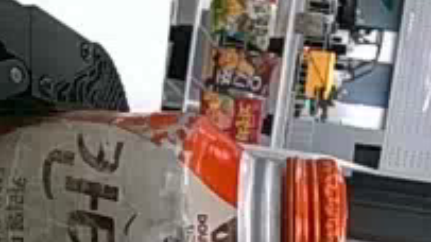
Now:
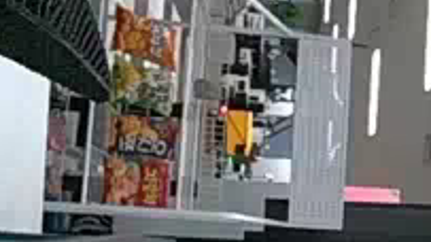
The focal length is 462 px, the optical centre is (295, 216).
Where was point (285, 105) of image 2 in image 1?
[368, 48]
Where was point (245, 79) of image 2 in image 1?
[329, 18]
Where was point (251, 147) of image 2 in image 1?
[330, 91]
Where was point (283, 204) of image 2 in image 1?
[374, 151]
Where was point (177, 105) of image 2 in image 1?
[276, 39]
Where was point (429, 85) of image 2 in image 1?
out of view
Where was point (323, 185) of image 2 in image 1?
[419, 135]
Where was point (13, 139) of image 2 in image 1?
[137, 63]
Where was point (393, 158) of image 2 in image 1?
out of view
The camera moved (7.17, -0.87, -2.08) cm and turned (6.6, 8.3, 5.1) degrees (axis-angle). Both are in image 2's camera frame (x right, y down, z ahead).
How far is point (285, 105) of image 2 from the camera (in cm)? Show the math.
Match in image 1: (368, 48)
Lens distortion: small
Corrected for the turn = (368, 48) rotated by (-6.6, -8.3, -5.1) degrees = (287, 105)
Parallax in x = 287 - 285 = 2 px, too small to triangulate
Depth by eye ≈ 858.8 cm
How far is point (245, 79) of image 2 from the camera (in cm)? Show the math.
Match in image 1: (329, 18)
Lens distortion: small
Corrected for the turn = (329, 18) rotated by (-6.6, -8.3, -5.1) degrees = (247, 79)
Parallax in x = 247 - 245 = 2 px, too small to triangulate
Depth by eye ≈ 840.7 cm
